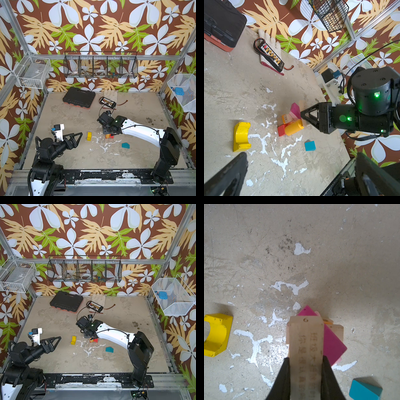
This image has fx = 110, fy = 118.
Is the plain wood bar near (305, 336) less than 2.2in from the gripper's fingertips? yes
